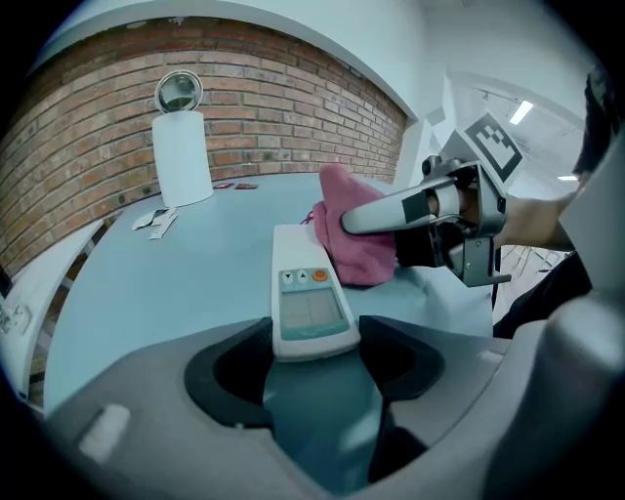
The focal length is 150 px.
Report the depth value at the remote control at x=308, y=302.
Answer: About 10.0 cm
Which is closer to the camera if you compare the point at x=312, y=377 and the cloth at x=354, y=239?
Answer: The point at x=312, y=377
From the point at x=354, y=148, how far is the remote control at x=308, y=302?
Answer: About 111.8 cm
